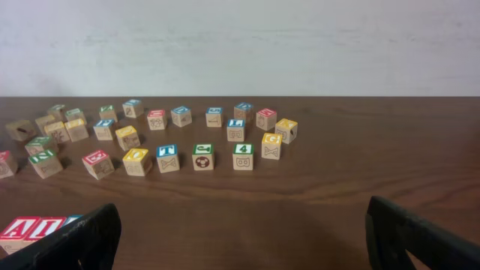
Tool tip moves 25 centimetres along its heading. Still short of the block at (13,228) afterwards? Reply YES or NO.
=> NO
